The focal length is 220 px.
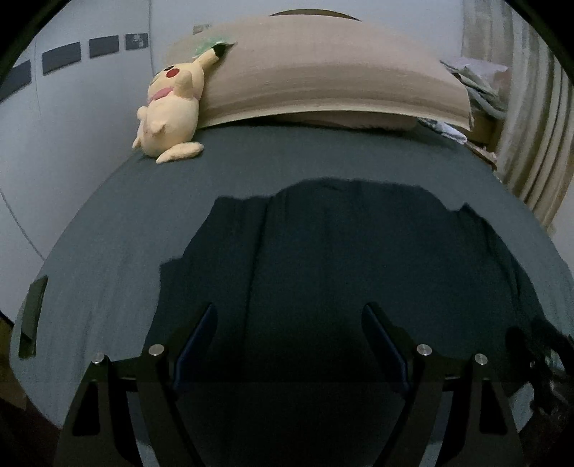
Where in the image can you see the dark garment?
(340,258)

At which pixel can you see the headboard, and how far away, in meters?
[323, 79], 0.484 meters

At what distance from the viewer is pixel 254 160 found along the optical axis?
45.3cm

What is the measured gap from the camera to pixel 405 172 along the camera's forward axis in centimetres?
45.7

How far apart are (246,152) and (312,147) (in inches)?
6.45

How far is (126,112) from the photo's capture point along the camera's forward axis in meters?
0.875

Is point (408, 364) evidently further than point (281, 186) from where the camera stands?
No

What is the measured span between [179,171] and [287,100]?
365 millimetres

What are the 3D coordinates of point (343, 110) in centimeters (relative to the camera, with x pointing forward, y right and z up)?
(54.3, 16.5, 38.9)

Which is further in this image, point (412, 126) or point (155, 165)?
point (412, 126)

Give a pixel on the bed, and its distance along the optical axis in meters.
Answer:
[125, 222], 0.314 meters

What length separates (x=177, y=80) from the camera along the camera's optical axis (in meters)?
0.394

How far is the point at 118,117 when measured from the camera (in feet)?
2.744

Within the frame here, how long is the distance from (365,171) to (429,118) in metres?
0.378

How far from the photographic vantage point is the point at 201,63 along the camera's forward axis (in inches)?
18.15

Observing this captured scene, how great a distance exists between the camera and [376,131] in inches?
25.95

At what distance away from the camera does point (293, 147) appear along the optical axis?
1.663ft

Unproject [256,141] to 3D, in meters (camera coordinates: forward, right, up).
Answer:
(0.532, -0.080, 0.268)

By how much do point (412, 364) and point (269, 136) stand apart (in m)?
0.613

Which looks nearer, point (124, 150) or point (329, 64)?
point (329, 64)
